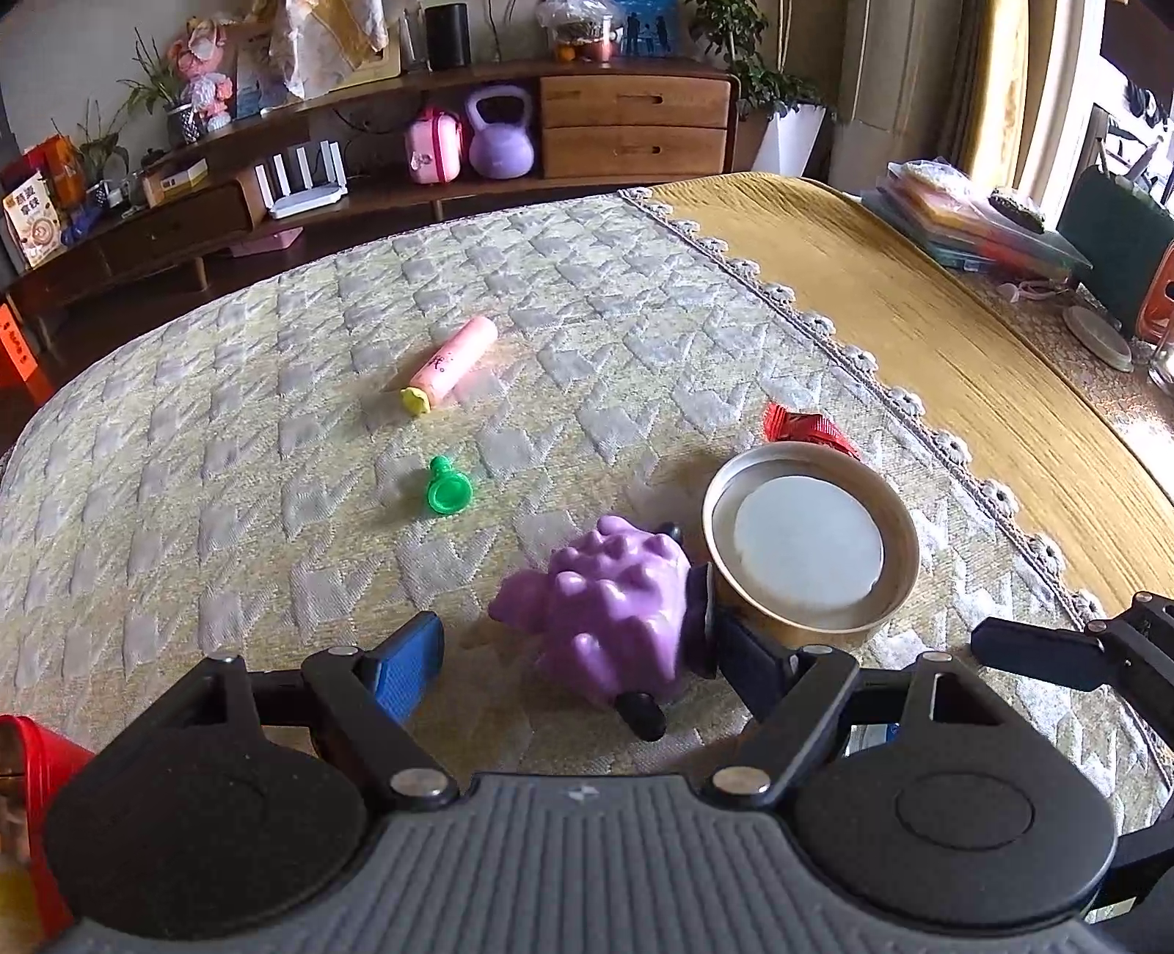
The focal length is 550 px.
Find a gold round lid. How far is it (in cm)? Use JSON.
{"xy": [811, 547], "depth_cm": 16.3}
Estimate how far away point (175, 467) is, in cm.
21.8
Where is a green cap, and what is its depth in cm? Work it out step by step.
Position in the image: (448, 489)
Opposite edges: (445, 516), (453, 464)
Size in pixels = √((453 − 445)² + (516 − 464)²) = 53 px
Physical size ≈ 1.9 cm
Distance from the camera = focal length × physical size ÷ size in pixels = 550 × 1.9 ÷ 53 = 19.7 cm
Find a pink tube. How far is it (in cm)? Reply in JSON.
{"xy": [456, 360], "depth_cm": 23.7}
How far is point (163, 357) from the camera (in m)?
0.27
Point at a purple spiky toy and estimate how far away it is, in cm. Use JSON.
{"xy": [610, 610], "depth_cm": 12.0}
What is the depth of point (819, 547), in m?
0.16
